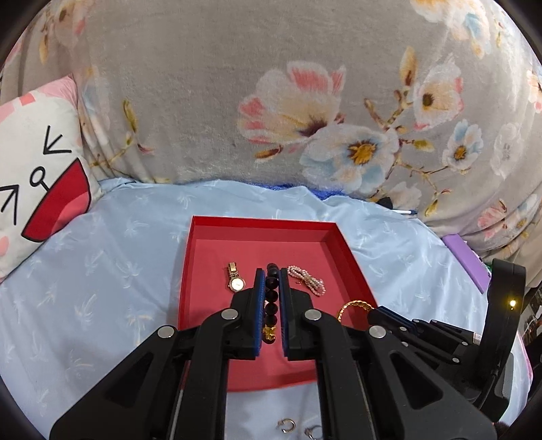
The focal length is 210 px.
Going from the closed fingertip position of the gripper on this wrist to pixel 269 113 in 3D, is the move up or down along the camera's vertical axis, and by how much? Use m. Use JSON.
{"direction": "up", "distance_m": 0.223}

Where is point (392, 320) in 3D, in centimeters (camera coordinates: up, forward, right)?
(-9.6, 15.6, 11.4)

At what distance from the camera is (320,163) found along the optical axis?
426mm

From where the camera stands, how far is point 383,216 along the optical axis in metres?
0.46

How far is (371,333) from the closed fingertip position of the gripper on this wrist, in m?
0.08

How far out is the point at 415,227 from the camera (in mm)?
437

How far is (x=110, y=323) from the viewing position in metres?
0.18

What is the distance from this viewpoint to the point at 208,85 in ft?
0.93

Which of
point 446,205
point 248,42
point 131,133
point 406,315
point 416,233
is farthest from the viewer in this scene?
point 446,205

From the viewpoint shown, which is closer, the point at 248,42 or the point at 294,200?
the point at 248,42

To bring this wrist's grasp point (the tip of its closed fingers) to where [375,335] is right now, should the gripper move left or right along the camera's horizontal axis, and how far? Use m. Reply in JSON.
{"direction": "right", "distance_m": 0.037}

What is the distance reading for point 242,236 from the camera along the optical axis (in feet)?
1.11

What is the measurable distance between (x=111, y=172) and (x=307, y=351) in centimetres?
53.1

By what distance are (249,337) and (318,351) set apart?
0.083 ft

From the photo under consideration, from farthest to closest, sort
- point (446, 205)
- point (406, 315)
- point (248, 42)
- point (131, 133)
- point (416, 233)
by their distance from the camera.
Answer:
1. point (446, 205)
2. point (416, 233)
3. point (131, 133)
4. point (406, 315)
5. point (248, 42)

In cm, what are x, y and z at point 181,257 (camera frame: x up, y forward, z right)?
(-5.7, 29.1, -13.6)

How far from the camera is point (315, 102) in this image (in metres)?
0.32

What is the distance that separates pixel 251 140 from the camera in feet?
1.25

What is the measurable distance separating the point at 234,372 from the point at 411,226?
0.49 metres

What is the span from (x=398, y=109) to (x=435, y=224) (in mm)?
412

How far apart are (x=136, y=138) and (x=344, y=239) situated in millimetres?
441

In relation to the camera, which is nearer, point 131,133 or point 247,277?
point 247,277

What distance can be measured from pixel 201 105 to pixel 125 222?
24.4cm

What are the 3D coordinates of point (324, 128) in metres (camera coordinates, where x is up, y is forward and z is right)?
(0.174, 0.362, 0.101)

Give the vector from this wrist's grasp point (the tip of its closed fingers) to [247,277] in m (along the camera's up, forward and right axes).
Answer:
(-0.048, 0.164, -0.034)

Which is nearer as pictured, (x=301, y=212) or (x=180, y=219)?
(x=180, y=219)

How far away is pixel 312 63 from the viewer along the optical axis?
263 millimetres
